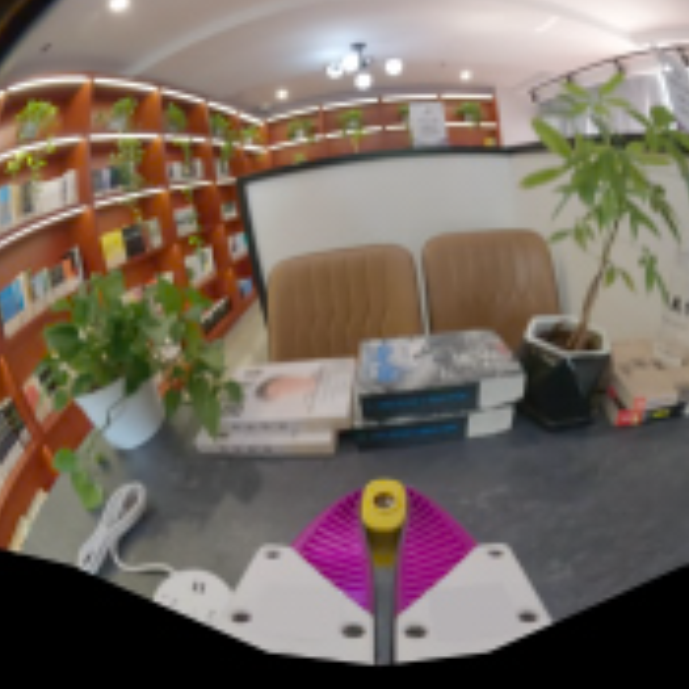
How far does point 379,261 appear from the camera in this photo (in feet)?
2.86

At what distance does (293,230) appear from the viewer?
1.41 meters

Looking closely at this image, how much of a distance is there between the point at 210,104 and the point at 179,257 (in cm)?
180.1

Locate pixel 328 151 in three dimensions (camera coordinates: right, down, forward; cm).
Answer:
(-27.4, -265.6, 422.2)

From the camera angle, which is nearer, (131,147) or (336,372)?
(336,372)

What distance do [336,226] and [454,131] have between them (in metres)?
3.66

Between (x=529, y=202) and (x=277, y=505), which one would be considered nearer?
(x=277, y=505)

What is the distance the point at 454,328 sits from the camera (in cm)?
94.0

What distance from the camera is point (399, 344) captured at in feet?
1.61

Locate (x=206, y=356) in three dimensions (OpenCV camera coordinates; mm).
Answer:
(-203, 16, 479)

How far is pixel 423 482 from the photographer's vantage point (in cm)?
36.7

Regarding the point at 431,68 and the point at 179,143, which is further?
the point at 431,68

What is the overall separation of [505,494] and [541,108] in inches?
183.96

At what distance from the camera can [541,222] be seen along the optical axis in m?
1.04

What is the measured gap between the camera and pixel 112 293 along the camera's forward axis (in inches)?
15.77

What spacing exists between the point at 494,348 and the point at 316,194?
114.8 centimetres

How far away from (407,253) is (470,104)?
4259mm

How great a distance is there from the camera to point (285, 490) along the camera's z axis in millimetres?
391

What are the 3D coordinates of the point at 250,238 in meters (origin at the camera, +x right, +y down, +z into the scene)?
(-0.427, -0.471, 1.447)

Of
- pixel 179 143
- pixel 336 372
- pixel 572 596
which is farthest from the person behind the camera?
pixel 179 143

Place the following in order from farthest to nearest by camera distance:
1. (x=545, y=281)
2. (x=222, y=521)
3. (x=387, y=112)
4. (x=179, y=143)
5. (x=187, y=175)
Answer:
(x=387, y=112), (x=187, y=175), (x=179, y=143), (x=545, y=281), (x=222, y=521)

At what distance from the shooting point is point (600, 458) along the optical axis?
31.8cm

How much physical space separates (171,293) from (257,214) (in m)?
1.06
